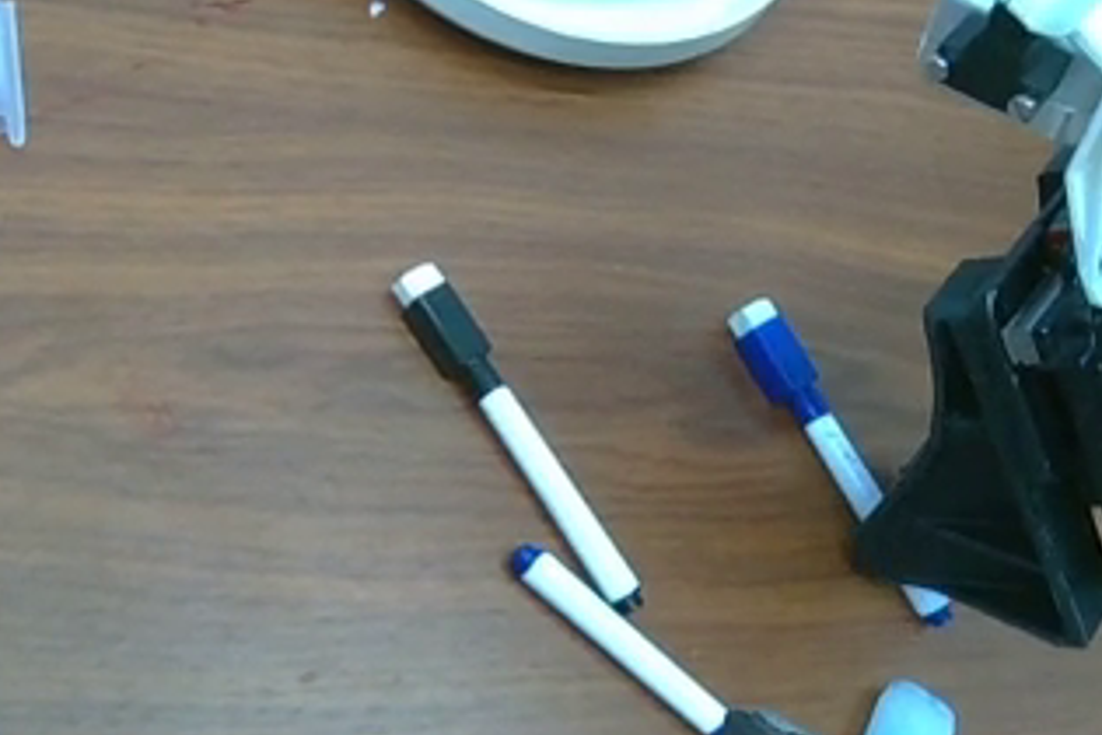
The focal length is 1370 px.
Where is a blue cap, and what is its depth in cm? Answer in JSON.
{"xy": [764, 341], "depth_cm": 40.6}
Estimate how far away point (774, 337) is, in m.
0.407
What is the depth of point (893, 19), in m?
0.482
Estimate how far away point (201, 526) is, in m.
0.347
